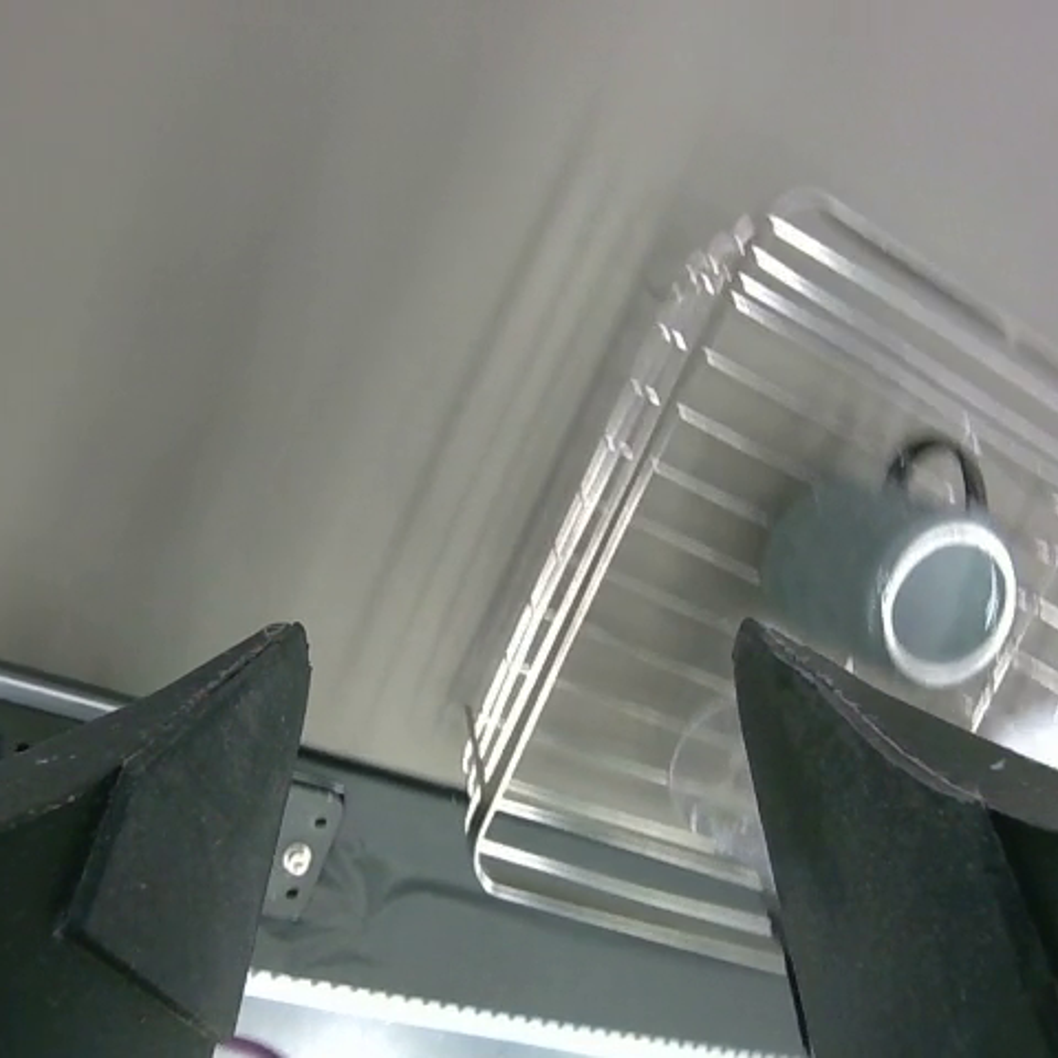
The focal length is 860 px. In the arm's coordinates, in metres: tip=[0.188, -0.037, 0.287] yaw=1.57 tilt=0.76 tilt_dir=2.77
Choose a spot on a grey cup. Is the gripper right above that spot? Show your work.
Grey cup: at (878, 574)
Going straight down, the gripper lands at: (336, 476)
Offset right in the picture ≈ 0.217 m
Offset up in the picture ≈ -0.040 m
Picture right, in the arm's axes = (cos(yaw), sin(yaw)) = (cos(1.57), sin(1.57)) = (0.001, 1.000)
Picture up, in the arm's axes = (-sin(yaw), cos(yaw)) = (-1.000, 0.001)
Move = offset right × picture right + offset up × picture up = 0.217 × (0.001, 1.000) + (-0.040) × (-1.000, 0.001) = (0.040, 0.217) m
New position = tip + move = (0.188, -0.037) + (0.040, 0.217) = (0.228, 0.180) m
Distance to move = √(0.040² + 0.217²) = 0.221 m
Lined up (within 0.02 m)? 0.221 ≥ 0.02, so no
